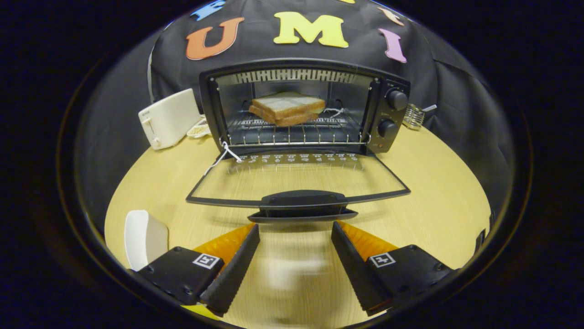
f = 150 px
The scene depth at the small dish seen at x=199, y=130 is 353 mm.
The depth of the toaster oven seen at x=394, y=114 is 182 mm.
The Euclidean distance from the toaster oven seen at x=394, y=114 to the tabletop seen at x=292, y=274 measures 280 mm.
Measured point to point, the small dish seen at x=199, y=130 and the spot at x=417, y=147 are 612 mm apart.
Measured from the camera, the tabletop seen at x=292, y=274 is 116 mm away.
From where the picture was taken, the spot at x=207, y=135 is about 349 mm away.
